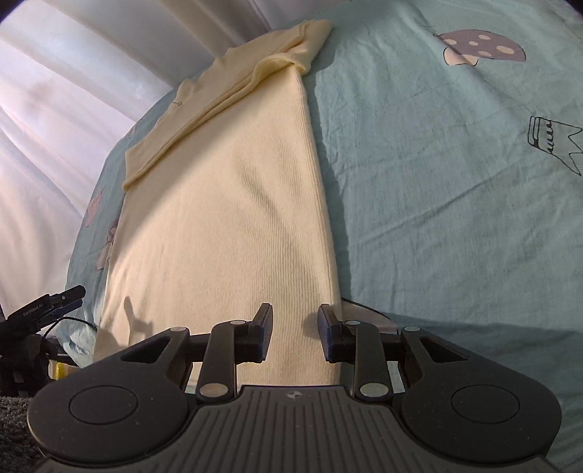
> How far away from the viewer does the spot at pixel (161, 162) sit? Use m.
about 0.38 m
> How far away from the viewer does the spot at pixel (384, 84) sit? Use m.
about 0.20 m
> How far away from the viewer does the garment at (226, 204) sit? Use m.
about 0.23 m
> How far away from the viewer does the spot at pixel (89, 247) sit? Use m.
about 0.50 m
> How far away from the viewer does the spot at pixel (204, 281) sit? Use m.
about 0.21 m
